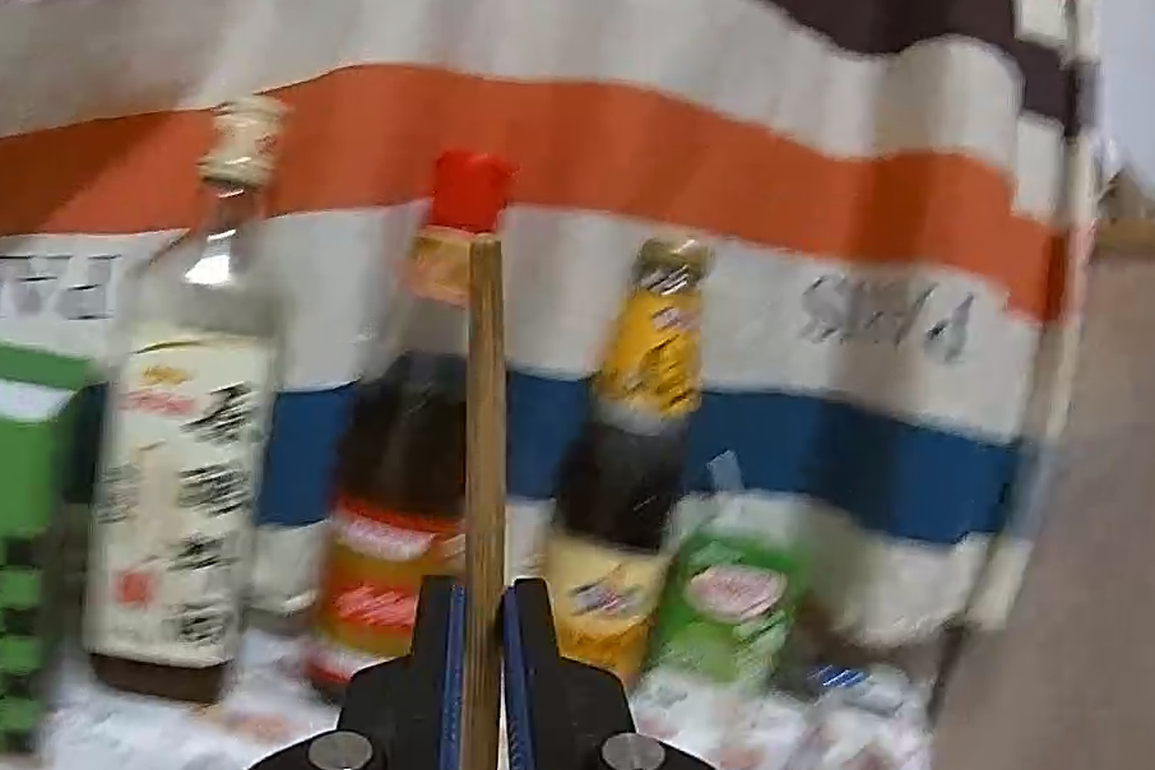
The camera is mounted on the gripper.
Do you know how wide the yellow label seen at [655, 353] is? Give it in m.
roughly 0.043 meters
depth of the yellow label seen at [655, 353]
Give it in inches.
roughly 13.8 inches
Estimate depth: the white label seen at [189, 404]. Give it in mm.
roughly 287 millimeters
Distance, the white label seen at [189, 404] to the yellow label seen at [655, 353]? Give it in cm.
roughly 20.4 centimeters
